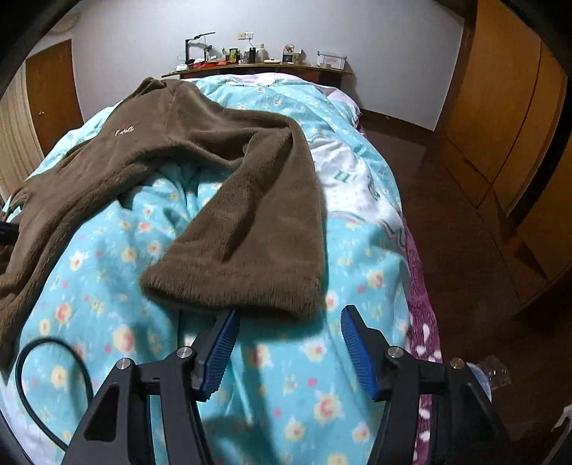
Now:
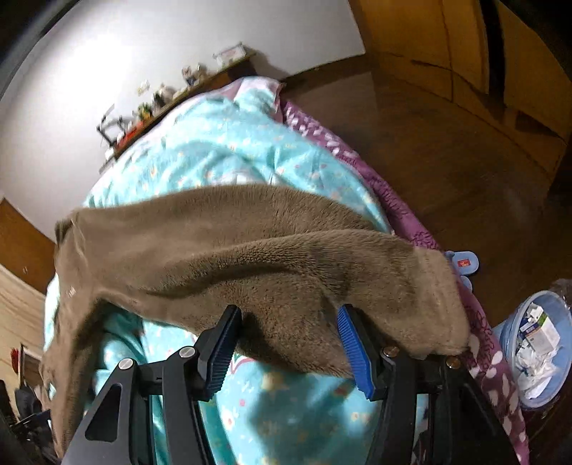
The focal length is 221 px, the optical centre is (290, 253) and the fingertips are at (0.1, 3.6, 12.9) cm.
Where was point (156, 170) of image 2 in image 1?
[279, 103]
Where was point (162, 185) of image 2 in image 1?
[284, 114]
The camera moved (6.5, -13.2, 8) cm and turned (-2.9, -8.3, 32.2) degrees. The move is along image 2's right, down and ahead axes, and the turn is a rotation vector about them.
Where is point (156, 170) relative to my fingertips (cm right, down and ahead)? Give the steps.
In image 1: (279, 103)
Lens distortion: too large to triangulate
Depth ≈ 24.8 cm
Right of the camera ≈ -18.5 cm
Down from the camera ≈ -11.4 cm
From the fingertips = (right, down, depth) − fingertips = (-18.5, -11.4, 24.8) − (0.1, 3.6, 12.9) = (-18.6, -15.0, 11.9) cm
Would closing now pinch that exact spot? no
